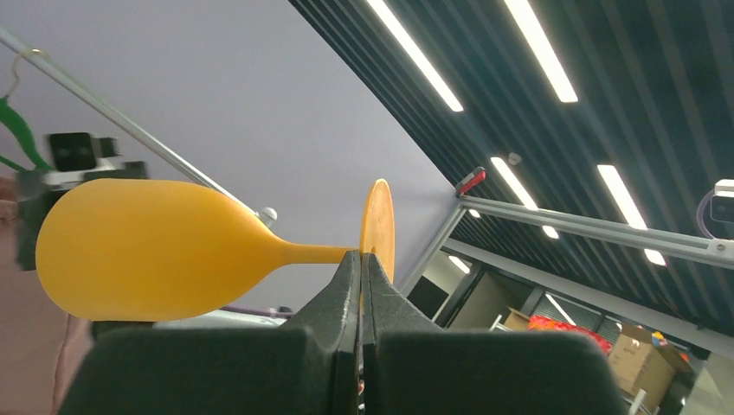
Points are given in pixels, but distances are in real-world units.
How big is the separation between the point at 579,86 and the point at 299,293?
7.853ft

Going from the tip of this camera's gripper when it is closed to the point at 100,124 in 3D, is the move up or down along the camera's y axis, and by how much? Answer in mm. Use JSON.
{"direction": "up", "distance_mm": 173}

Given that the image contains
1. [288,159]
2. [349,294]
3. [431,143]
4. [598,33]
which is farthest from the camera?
[431,143]

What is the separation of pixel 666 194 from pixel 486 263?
12.529ft

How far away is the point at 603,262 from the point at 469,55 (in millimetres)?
3644

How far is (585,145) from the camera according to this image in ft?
9.707

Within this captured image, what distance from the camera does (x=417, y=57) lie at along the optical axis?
9.957 feet

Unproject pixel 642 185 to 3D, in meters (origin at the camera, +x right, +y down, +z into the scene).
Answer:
(2.218, -0.211, 2.981)

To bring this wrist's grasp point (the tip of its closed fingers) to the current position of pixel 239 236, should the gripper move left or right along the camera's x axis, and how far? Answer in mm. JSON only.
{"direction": "left", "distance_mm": 47}

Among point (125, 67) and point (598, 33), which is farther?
point (598, 33)

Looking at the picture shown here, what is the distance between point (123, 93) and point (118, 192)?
68.1 cm

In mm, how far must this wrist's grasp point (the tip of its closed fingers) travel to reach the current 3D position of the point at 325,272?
840

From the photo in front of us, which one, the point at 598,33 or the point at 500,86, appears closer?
the point at 598,33

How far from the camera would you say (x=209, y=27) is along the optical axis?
733mm

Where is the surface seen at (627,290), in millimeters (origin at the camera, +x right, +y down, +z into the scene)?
(3693, 1139, 5264)

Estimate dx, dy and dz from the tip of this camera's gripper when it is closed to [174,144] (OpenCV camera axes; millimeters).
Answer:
(-385, -151, 586)

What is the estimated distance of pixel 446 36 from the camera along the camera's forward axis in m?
2.738

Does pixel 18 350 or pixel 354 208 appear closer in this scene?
pixel 18 350

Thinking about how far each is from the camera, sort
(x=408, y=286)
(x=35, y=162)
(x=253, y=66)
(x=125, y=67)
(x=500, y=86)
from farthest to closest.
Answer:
1. (x=500, y=86)
2. (x=408, y=286)
3. (x=253, y=66)
4. (x=125, y=67)
5. (x=35, y=162)

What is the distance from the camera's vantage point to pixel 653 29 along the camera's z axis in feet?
5.998

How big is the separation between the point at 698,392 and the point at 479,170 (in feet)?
17.945

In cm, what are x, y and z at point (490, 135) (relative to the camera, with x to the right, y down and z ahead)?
(119.2, -74.8, 364.2)

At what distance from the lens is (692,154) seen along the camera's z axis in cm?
239.3

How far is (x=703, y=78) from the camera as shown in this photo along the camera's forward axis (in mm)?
1901

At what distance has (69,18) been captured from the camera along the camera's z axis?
2.072 ft

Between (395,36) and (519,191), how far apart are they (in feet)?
7.546

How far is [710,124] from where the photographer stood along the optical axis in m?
2.120
